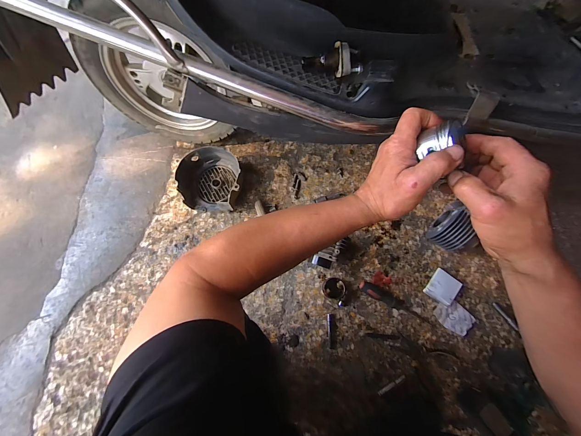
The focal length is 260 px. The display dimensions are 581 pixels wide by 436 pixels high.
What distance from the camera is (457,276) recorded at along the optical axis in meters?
0.654

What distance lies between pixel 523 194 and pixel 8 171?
51.50 inches

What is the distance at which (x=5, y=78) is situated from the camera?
56.4 centimetres

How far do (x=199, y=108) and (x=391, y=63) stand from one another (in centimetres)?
26.4

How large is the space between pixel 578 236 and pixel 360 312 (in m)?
0.610

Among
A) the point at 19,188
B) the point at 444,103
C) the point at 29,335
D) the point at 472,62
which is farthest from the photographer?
the point at 19,188

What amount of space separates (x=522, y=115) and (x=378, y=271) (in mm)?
421

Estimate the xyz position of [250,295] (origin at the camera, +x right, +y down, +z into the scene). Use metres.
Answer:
(-0.104, 0.201, 0.667)

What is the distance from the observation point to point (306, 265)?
68.4cm

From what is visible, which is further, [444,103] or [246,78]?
[444,103]

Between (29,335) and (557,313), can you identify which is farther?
(29,335)

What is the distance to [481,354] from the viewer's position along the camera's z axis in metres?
0.611

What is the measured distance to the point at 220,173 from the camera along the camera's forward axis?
74.5 centimetres

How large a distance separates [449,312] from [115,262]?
0.868 m

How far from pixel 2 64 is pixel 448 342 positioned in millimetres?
1163

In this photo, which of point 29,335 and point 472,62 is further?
point 29,335

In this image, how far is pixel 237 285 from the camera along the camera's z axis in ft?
0.875

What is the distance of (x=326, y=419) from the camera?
0.584 metres

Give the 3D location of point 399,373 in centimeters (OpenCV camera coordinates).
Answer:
(25.6, 36.4, 60.4)

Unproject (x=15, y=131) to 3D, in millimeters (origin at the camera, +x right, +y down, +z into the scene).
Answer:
(-942, -296, 886)

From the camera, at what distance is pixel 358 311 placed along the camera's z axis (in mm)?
650

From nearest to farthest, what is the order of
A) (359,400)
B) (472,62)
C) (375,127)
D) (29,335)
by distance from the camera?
(375,127) < (472,62) < (359,400) < (29,335)

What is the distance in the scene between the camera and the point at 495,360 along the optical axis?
0.605 m
